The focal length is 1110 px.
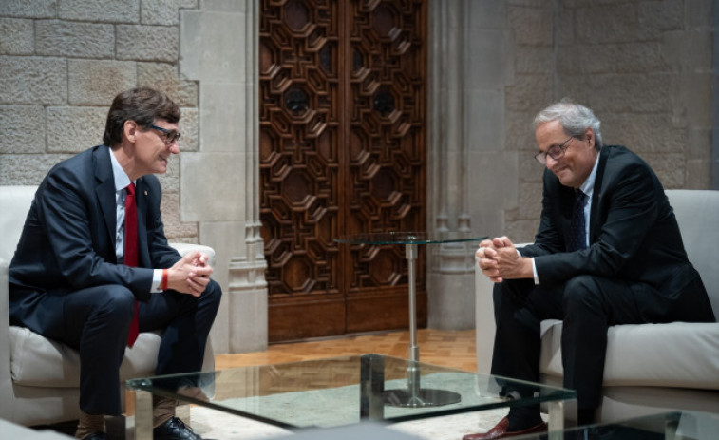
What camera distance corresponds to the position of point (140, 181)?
4.18 metres

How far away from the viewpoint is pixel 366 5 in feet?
21.4

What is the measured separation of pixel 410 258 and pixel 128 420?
137cm

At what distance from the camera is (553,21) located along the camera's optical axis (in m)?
7.07

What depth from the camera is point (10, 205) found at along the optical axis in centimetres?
431

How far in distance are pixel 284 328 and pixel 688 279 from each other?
9.70 ft

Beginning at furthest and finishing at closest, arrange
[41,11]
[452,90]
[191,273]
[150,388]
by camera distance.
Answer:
[452,90]
[41,11]
[191,273]
[150,388]

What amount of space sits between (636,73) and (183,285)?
149 inches

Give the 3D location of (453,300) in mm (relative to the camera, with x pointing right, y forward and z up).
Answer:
(570, 6754, -489)

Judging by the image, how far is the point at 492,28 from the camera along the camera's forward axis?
22.4ft

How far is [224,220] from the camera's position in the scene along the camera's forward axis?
5980 mm

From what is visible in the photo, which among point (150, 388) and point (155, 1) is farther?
point (155, 1)

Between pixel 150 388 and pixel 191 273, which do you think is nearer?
pixel 150 388

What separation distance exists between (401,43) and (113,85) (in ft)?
6.25

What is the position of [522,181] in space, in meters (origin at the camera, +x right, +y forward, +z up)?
(1.03, 7.00, 0.24)

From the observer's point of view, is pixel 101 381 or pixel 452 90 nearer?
pixel 101 381

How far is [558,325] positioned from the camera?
386cm

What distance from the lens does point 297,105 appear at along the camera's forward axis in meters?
6.35

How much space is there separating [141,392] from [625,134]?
4.31 meters

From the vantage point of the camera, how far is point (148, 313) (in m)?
3.94

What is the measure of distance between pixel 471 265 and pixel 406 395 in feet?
11.9

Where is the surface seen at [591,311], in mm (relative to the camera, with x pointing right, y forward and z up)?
(772, 3713, -304)

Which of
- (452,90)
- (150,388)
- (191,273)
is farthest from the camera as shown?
(452,90)
